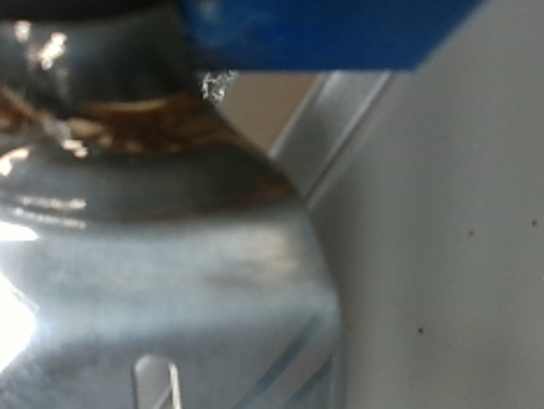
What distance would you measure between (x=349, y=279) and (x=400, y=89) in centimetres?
3.2

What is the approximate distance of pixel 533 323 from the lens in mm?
126

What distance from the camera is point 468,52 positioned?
0.354 ft

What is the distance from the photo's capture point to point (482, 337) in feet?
0.412

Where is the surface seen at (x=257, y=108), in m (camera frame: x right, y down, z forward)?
(-0.002, -0.015, 0.113)

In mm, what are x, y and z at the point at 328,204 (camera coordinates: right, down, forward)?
(9, 0, 113)

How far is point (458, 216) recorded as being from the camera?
0.117m

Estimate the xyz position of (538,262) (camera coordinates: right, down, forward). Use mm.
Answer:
(45, 10, 122)

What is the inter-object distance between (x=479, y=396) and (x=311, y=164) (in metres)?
0.054

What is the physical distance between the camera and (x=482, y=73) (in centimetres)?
10.9

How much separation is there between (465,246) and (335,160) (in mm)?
27

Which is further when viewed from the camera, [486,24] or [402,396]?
[402,396]

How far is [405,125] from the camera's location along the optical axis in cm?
11.0

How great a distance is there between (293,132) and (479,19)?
3.2 centimetres

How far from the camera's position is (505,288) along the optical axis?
12.3 centimetres

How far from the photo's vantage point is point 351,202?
0.113 metres

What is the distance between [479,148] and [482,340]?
0.035 metres

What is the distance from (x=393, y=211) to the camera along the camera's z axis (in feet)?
0.377

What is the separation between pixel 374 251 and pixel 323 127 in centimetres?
2.3
